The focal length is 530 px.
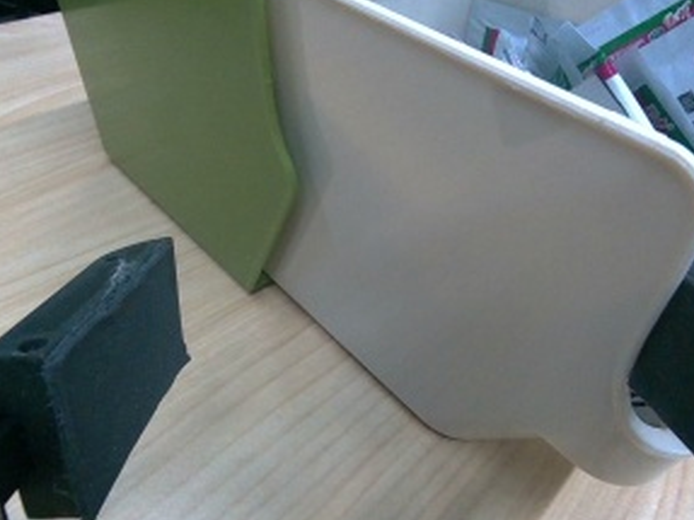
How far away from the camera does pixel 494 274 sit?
100 mm

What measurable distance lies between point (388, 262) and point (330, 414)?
0.060m

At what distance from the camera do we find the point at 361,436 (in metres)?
0.158

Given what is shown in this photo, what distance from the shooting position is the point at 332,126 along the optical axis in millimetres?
115

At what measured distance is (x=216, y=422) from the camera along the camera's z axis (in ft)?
0.524

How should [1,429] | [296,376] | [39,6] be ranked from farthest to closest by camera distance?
[39,6] > [296,376] > [1,429]

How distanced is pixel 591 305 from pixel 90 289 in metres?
0.079

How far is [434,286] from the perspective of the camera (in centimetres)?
11.8

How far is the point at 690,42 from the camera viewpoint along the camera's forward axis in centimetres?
14.6

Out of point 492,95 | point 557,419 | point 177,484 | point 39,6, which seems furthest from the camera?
point 39,6

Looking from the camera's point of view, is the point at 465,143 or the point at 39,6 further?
the point at 39,6

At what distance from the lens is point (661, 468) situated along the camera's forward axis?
3.98 inches

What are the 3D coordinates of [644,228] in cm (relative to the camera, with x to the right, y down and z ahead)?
(4.3, -0.5, 7.5)

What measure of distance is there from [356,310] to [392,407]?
0.111ft

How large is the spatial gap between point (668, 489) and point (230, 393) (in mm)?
133

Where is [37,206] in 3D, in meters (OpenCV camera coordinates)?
(-0.134, -0.023, 0.227)

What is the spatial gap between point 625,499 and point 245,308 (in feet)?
0.438

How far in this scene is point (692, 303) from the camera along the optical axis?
0.073 metres

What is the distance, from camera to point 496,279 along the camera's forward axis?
10.1 cm

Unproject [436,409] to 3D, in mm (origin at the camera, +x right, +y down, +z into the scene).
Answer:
(26, 44, 154)

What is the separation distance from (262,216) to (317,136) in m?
0.037

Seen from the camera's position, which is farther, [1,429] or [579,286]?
[579,286]

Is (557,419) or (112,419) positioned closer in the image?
(112,419)
